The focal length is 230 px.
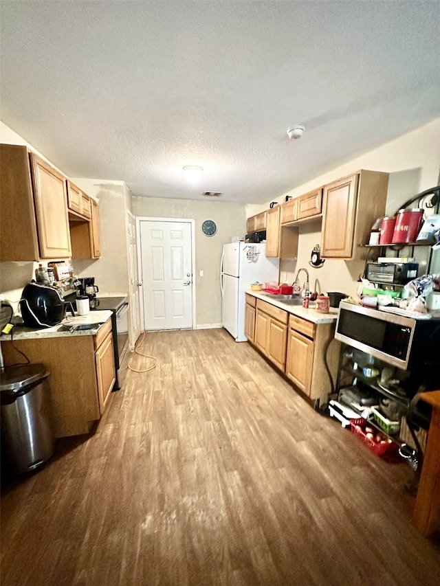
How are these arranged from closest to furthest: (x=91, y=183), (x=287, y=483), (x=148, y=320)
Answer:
1. (x=287, y=483)
2. (x=91, y=183)
3. (x=148, y=320)

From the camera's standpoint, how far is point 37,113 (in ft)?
5.45

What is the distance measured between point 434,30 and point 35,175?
2.35 metres

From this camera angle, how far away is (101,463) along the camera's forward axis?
65.9 inches

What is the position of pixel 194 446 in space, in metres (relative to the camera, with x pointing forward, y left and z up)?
(1.82, 0.20, -1.20)

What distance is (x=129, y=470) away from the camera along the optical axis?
1.61m

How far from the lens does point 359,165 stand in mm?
2398

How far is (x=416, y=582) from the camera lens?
1061mm

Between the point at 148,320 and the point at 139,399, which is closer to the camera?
the point at 139,399

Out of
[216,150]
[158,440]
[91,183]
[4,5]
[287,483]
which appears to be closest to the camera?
[4,5]

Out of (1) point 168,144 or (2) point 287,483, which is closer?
(2) point 287,483

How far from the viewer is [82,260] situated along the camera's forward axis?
329cm

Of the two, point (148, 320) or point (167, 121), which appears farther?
point (148, 320)

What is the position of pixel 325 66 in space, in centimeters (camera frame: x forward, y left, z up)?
(124, -56, 120)

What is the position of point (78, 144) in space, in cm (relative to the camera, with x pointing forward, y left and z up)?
(214, 129, 136)

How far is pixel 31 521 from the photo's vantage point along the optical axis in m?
1.29

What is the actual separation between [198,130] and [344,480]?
9.06ft

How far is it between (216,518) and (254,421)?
86 centimetres

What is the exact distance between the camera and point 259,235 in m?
3.94

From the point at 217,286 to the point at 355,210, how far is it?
2.95 meters

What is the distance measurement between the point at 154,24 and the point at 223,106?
63cm

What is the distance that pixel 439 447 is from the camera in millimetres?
1167

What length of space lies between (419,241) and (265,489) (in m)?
2.01
